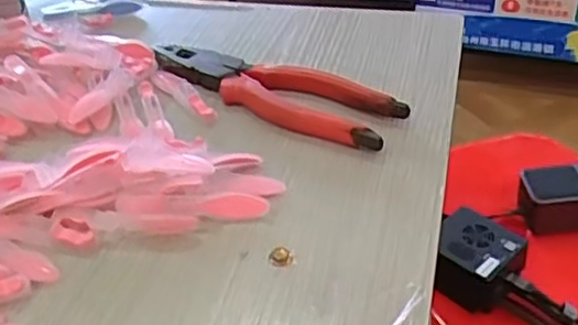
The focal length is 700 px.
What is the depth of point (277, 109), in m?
0.445
